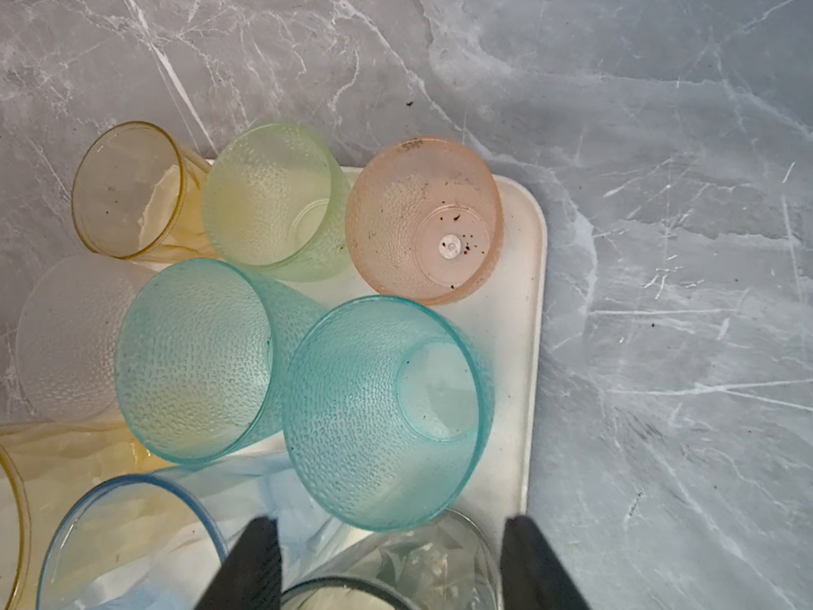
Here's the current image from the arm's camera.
Operator: The distance from the gripper fingertips to the dimpled teal tumbler located at (x=388, y=395) is what? (in centimeters) Leave out the unit.
Robot: 11.0
